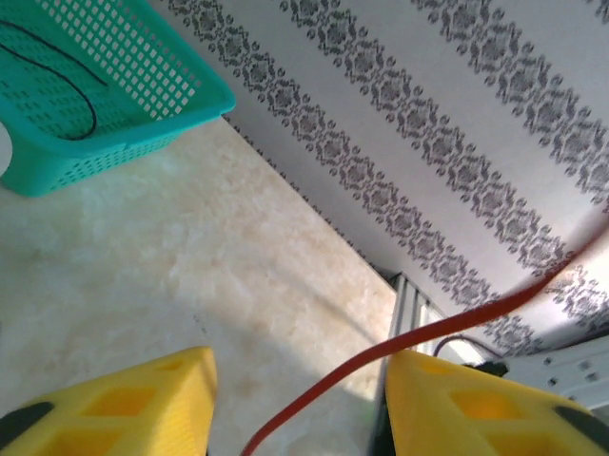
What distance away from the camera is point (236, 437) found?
0.314 m

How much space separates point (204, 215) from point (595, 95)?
534mm

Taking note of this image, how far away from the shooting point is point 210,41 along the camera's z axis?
0.633 meters

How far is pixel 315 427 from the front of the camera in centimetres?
37.2

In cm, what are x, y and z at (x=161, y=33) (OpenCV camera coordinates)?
(-16.0, -23.1, 43.3)

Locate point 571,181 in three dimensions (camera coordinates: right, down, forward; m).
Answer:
(0.402, -0.073, 0.545)

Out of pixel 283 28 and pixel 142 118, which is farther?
pixel 283 28

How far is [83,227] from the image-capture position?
33.5 centimetres

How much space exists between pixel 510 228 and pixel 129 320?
571 mm

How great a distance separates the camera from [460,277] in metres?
0.669

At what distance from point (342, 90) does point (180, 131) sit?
1.120 ft

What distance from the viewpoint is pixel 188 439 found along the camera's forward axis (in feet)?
0.245

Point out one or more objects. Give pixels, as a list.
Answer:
- black cable [63,73]

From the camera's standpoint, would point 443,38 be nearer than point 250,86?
Yes

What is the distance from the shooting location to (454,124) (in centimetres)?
56.4

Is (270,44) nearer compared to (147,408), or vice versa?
(147,408)

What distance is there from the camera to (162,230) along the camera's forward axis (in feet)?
1.287

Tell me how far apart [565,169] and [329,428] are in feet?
1.606
